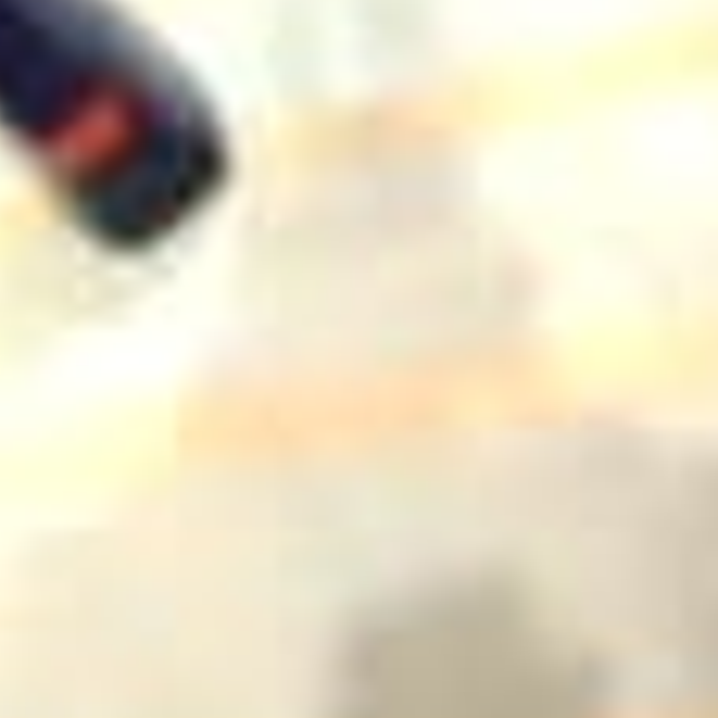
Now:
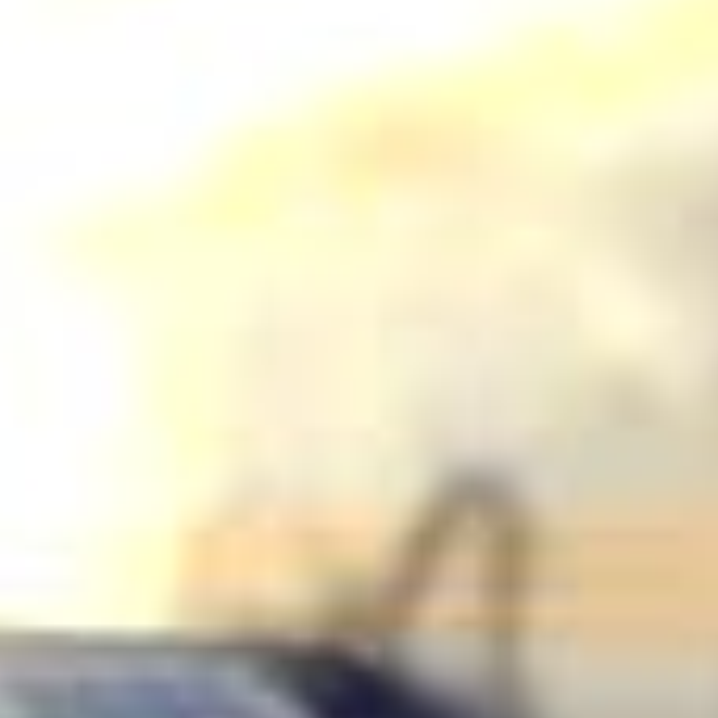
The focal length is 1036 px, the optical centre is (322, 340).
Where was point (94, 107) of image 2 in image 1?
out of view
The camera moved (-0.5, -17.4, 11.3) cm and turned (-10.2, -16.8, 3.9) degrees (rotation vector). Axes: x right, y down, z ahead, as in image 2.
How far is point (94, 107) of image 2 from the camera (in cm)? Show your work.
In image 1: out of view, so can't triangulate
Estimated depth: about 22.7 cm
